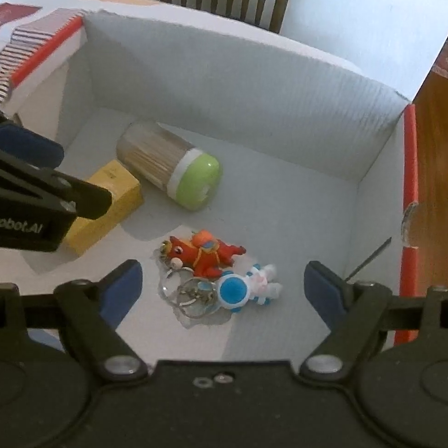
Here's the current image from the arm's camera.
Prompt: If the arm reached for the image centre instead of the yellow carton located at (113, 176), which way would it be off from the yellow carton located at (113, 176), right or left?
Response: right

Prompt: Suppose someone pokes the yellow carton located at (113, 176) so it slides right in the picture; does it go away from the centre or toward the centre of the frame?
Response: toward the centre

